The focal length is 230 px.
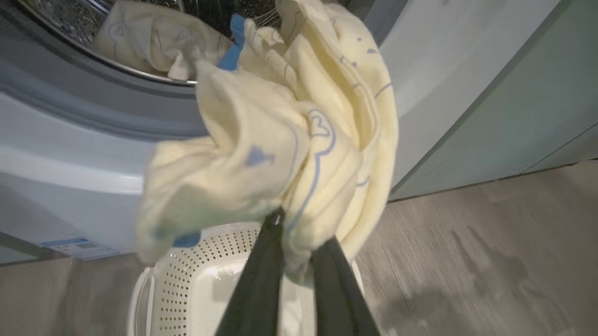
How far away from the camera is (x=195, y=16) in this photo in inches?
9.88

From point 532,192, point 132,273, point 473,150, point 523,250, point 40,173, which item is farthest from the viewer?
point 532,192

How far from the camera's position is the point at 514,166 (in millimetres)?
524

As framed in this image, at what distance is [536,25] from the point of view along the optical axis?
184mm

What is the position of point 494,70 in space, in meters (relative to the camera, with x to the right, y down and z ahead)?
(0.199, -0.095, 0.222)

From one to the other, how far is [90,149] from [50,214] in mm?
143

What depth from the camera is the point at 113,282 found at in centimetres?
44.6

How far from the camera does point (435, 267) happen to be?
1.683ft

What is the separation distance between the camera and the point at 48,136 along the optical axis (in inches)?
7.69

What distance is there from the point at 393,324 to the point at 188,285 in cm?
40.3

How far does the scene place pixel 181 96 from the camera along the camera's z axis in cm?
26.3

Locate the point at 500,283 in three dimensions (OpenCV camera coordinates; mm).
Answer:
(470, 278, 505)

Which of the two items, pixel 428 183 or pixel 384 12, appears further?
pixel 428 183

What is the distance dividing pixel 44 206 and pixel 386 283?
0.57 meters

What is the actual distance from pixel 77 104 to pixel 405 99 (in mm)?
309

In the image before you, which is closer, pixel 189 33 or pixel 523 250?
pixel 189 33

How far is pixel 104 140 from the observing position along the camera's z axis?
216mm
